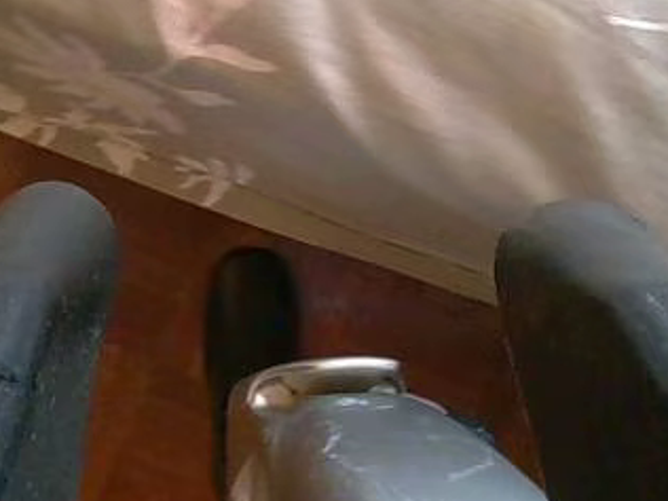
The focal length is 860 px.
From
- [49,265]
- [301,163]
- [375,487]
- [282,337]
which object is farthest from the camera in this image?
[282,337]

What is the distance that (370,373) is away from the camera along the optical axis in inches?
14.94

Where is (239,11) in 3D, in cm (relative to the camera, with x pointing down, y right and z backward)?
(-7.4, -2.9, -25.7)

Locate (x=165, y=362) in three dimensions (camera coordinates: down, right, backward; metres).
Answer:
(0.089, -0.135, -0.681)

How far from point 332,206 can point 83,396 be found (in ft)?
0.875

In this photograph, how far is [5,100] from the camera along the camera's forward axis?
372mm

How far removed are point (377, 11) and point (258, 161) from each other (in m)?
0.101

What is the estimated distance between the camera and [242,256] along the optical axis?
0.680m

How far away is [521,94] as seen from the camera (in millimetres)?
265

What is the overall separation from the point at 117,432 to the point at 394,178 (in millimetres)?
464

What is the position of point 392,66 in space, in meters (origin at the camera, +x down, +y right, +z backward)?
(-0.057, 0.017, -0.264)

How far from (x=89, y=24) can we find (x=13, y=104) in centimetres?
12.6

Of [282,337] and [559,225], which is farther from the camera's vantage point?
[282,337]

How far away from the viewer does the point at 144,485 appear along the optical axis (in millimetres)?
682

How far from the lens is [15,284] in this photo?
0.072 meters

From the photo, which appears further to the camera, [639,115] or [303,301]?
[303,301]

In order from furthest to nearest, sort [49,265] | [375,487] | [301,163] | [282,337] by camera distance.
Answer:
1. [282,337]
2. [301,163]
3. [375,487]
4. [49,265]

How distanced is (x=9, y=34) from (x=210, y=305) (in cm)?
40.7

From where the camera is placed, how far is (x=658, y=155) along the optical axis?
0.272 m

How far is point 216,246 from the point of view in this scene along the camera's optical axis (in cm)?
68.1

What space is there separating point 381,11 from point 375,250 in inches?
5.44

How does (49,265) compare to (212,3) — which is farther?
(212,3)

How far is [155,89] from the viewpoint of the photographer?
305 millimetres
